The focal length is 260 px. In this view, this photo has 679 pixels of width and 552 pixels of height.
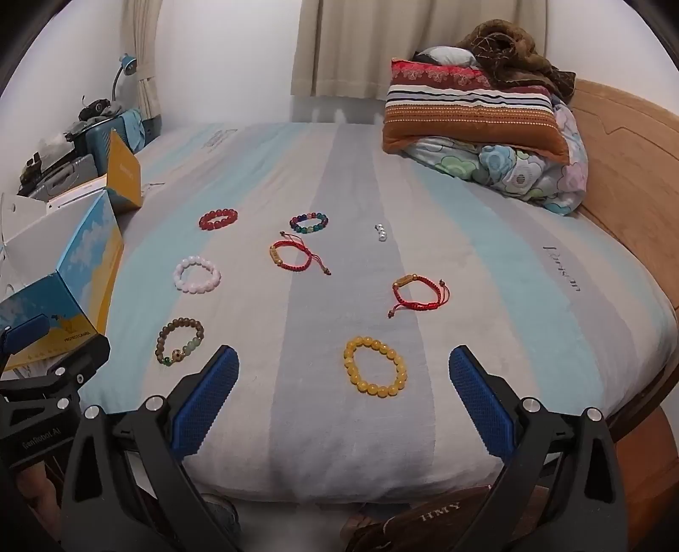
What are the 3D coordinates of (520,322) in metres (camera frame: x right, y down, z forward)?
(0.234, 0.062, 0.295)

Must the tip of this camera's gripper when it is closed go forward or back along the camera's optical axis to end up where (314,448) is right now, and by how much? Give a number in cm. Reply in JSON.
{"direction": "forward", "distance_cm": 5.4}

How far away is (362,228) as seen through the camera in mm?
440

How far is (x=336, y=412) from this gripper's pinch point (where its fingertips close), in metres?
0.12

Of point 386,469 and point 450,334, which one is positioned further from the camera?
point 450,334

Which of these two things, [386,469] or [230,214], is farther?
[230,214]

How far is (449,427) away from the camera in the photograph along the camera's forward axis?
20.1 centimetres

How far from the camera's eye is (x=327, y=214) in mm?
471

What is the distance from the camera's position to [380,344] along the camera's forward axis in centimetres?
26.5

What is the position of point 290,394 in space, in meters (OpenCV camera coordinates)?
(-0.051, 0.107, 0.216)

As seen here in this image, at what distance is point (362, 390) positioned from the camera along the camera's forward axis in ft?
0.74

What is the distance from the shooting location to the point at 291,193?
543mm

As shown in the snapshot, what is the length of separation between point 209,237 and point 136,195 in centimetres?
29.8

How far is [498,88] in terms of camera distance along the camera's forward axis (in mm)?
626

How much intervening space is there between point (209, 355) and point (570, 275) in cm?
61.3

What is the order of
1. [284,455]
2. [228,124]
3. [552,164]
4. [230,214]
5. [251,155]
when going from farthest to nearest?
[228,124]
[251,155]
[552,164]
[230,214]
[284,455]

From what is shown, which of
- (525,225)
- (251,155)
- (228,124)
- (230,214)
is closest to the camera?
(230,214)

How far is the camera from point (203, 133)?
99.3 centimetres

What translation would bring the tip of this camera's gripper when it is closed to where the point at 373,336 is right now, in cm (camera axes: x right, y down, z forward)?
(2.7, 2.8, 14.5)

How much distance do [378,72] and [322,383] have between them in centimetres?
125.6

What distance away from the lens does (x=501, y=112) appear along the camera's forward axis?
589 mm

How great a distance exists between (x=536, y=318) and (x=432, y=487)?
10.49 inches

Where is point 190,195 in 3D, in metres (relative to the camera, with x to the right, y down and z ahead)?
(-0.372, -0.192, 0.520)

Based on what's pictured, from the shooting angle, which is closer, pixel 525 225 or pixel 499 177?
pixel 525 225

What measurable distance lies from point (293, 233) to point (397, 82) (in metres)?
0.82

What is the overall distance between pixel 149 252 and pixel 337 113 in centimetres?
114.6

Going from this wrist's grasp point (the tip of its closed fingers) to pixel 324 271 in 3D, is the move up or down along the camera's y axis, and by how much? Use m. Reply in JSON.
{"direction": "up", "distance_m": 0.043}
